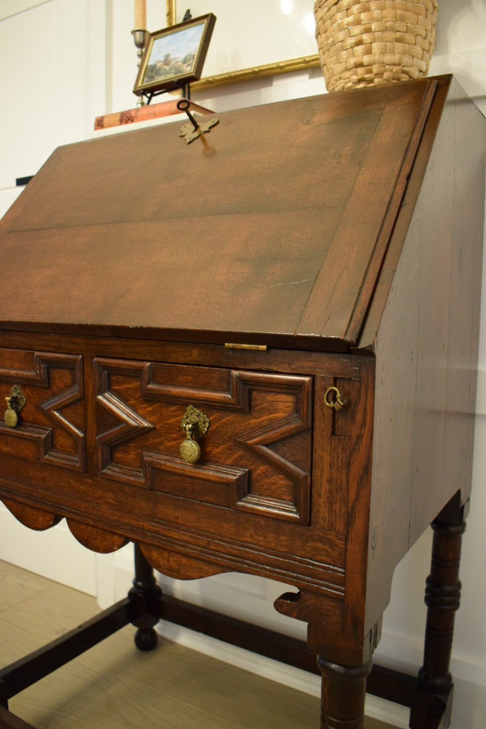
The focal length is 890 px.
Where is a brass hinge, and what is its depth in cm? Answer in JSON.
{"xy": [247, 347], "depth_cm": 117.0}
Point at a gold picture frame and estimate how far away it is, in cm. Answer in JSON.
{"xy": [178, 64], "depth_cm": 170.7}
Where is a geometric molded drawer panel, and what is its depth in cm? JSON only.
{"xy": [229, 444], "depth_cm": 122.1}
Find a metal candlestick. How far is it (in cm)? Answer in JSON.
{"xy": [140, 53], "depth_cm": 196.3}
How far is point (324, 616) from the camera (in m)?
1.171
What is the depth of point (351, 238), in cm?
118.7
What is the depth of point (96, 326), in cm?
129.0
